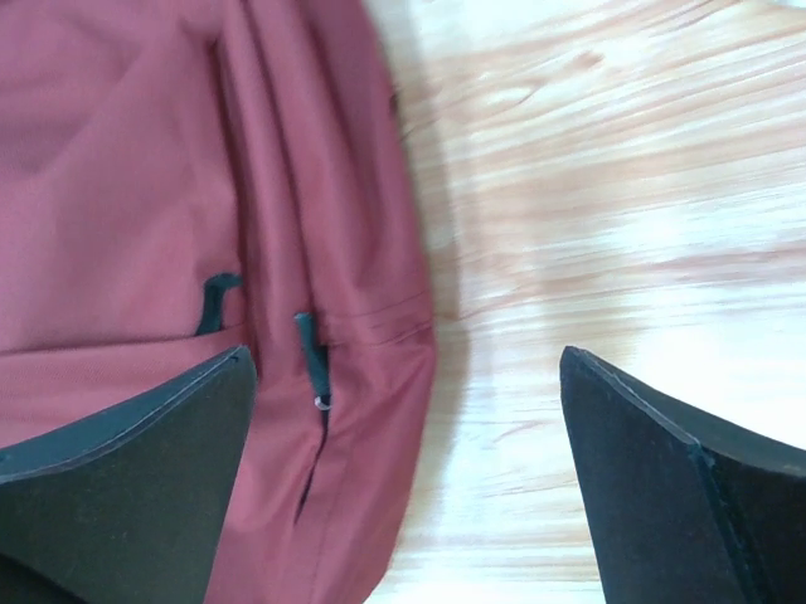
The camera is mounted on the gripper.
Question: How far should the hand move laterally to line up with the red fabric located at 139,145, in centimetres? Spell it out.
Answer: twelve centimetres to the left

Question: State whether the zipper located at 316,355 appears left or right of the gripper.
Answer: left

Question: Going 4 centimetres along the direction the fingers point: short of the zipper located at 316,355 still?
Answer: yes

Question: In the direction the gripper is pointing, how far off is the red fabric, in centimetres? Spell it out.
Answer: thirteen centimetres

